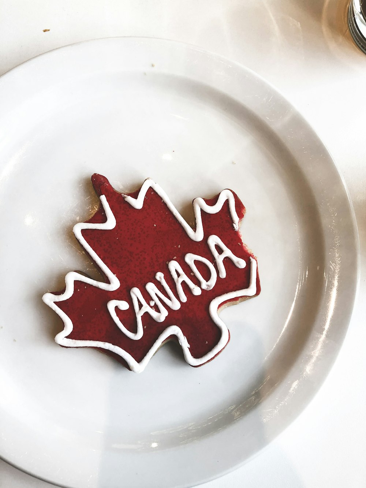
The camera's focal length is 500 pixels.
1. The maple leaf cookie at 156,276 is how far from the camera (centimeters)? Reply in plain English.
The maple leaf cookie at 156,276 appears at a camera distance of 23.6cm.
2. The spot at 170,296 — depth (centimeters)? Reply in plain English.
The distance from the camera to the spot at 170,296 is 23.5cm.
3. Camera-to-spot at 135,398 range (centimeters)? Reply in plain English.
Judging by eye, the spot at 135,398 is 23.8cm from the camera.
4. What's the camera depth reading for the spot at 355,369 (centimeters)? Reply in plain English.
From the viewpoint of this photo, the spot at 355,369 is 25.3cm away.
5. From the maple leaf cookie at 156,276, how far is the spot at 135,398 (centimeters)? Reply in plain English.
The straight-line distance between the maple leaf cookie at 156,276 and the spot at 135,398 is 5.9cm.
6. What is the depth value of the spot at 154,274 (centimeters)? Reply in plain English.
The z-distance from the camera to the spot at 154,274 is 23.7cm.
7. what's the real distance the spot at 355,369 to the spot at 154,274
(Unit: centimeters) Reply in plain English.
The spot at 154,274 lies at a distance from the spot at 355,369 of about 11.4cm.
